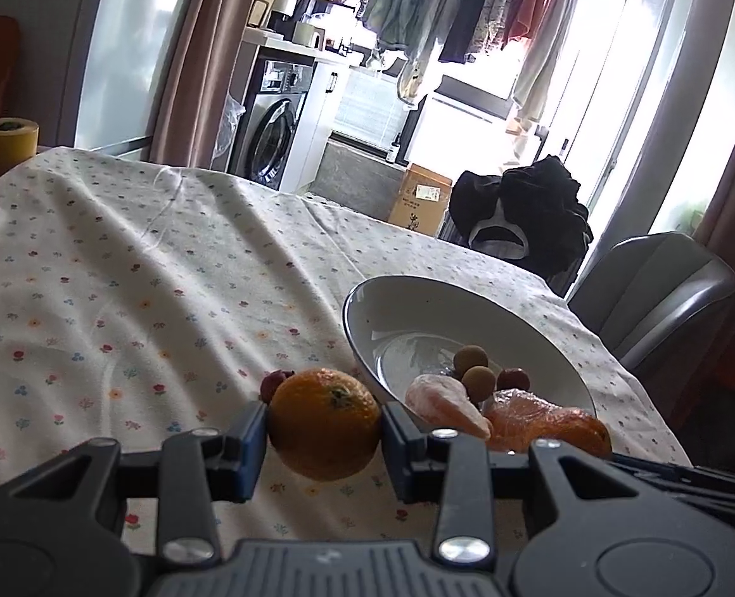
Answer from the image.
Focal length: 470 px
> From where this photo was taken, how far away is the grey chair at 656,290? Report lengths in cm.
101.2 cm
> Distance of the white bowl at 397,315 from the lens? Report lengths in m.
0.380 m
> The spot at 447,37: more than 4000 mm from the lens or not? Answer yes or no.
no
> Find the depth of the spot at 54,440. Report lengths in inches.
7.2 in
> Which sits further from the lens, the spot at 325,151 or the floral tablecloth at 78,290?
the spot at 325,151
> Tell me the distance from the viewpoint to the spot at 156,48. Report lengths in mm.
971 mm
